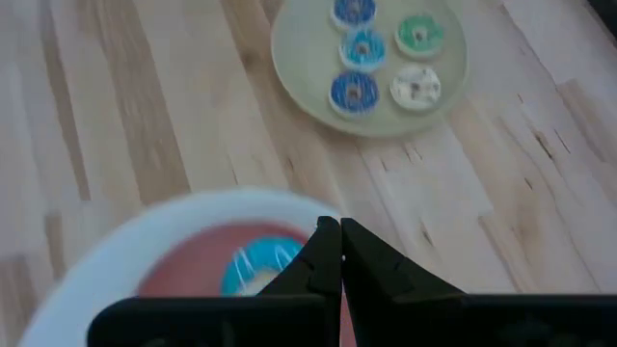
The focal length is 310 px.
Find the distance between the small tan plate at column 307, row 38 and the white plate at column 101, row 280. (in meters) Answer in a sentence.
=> In the real scene, the small tan plate at column 307, row 38 and the white plate at column 101, row 280 are separated by 0.304 metres, point to point.
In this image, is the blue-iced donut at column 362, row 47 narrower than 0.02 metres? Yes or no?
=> no
